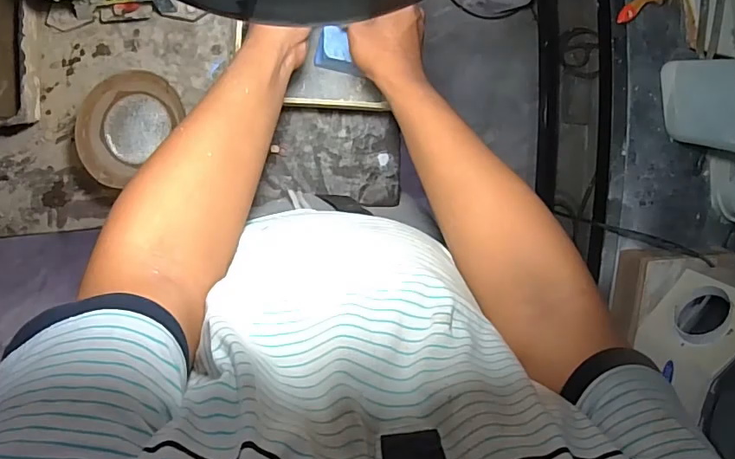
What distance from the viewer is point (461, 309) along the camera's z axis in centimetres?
35.8

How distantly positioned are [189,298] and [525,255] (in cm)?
24.7

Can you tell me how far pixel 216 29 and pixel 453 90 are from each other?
3.156 feet

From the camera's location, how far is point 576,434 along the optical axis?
0.840 feet

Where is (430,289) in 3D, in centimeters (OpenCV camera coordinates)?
(4.3, 4.0, 35.9)

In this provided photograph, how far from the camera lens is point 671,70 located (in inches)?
29.98

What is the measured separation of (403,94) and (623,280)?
55.7 centimetres

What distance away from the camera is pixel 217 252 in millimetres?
388

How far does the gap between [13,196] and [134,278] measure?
1.255 feet

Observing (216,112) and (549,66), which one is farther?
(549,66)

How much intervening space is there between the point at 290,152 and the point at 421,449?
0.465m

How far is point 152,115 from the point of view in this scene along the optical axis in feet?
1.845

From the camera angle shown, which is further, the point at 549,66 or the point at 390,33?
the point at 549,66

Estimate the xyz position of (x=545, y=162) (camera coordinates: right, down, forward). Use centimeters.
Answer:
(49.5, -19.0, 141.2)

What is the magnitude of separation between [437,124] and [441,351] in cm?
21.9

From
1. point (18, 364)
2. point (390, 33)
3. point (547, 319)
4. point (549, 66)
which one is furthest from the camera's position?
point (549, 66)

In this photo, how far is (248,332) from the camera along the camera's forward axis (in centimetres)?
31.8

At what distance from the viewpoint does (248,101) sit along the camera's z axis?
431 mm

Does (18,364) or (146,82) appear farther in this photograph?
(146,82)

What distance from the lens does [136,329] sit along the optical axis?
262mm

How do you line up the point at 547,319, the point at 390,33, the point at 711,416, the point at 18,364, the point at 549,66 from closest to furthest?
1. the point at 18,364
2. the point at 547,319
3. the point at 390,33
4. the point at 711,416
5. the point at 549,66

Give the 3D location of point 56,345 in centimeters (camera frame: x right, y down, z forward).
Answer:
(-16.5, 6.0, 24.4)

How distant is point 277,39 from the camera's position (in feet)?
1.540
